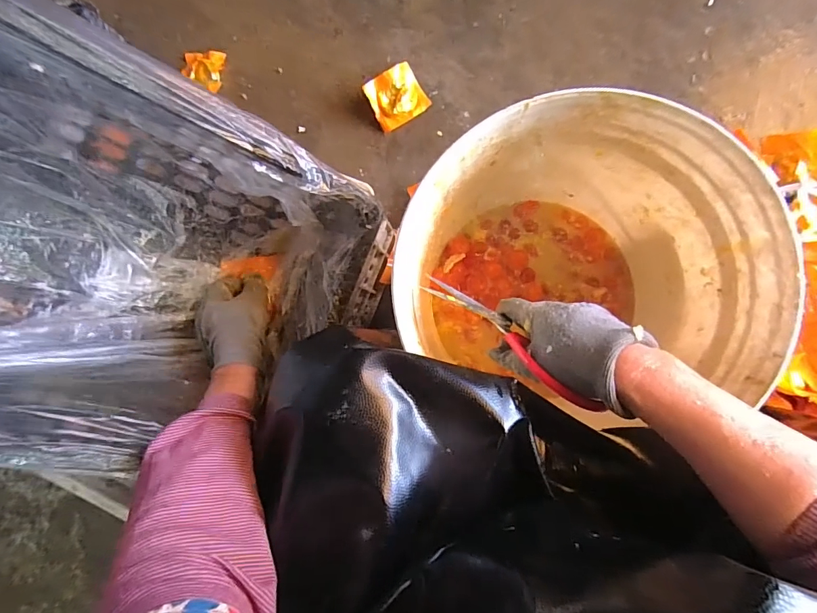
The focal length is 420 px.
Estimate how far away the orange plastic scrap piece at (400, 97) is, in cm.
71.4
